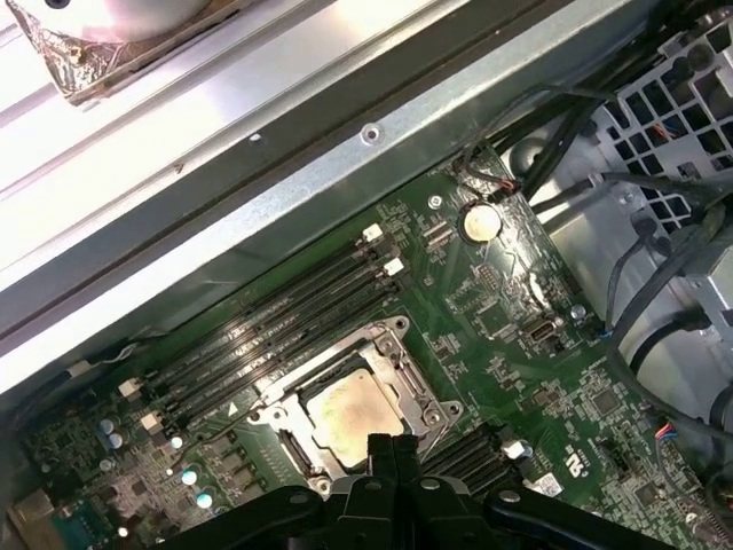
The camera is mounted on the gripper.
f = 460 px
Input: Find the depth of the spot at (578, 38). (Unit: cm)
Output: 10.8 centimetres
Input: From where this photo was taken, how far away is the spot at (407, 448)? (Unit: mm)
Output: 139 millimetres
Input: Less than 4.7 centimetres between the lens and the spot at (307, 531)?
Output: no
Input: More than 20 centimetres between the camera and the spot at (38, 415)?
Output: yes
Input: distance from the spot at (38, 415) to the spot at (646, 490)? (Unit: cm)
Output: 33.9 centimetres
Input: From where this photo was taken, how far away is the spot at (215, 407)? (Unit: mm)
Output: 244 millimetres
